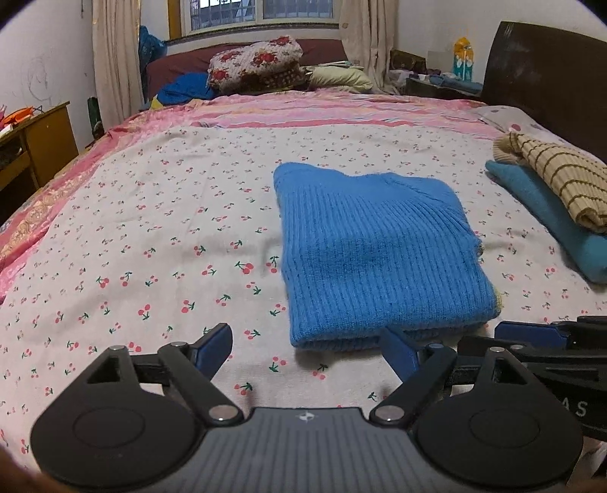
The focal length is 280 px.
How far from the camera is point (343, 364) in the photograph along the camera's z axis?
19.7cm

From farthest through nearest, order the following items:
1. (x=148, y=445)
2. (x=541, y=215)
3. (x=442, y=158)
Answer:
(x=442, y=158)
(x=541, y=215)
(x=148, y=445)

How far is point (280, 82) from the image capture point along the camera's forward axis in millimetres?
1546

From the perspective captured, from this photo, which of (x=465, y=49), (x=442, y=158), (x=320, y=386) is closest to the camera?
(x=320, y=386)

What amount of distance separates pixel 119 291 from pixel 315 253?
0.202 metres

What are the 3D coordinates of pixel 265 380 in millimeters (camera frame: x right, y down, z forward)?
(-29, 83, 188)

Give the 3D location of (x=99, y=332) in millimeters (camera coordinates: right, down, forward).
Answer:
(-198, 66, 211)

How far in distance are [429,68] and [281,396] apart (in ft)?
8.255

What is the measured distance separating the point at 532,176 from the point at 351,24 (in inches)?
81.73

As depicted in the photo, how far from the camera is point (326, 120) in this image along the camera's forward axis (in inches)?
27.24

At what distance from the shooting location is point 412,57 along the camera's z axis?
5.444ft

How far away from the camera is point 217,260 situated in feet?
0.909

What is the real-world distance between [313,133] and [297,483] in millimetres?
653

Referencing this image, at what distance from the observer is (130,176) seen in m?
0.427

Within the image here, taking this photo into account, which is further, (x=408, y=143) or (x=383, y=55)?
(x=383, y=55)

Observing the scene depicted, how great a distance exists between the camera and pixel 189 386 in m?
0.069

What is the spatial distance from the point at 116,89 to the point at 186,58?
60.5 cm

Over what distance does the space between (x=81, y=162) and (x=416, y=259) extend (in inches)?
36.84

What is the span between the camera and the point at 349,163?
0.468m

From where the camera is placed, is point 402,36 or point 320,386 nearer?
point 320,386

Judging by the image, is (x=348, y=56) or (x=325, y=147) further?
(x=348, y=56)

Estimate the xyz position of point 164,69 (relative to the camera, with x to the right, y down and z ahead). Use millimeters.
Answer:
(-1123, -1533, 1629)

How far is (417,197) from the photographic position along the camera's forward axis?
0.272 metres
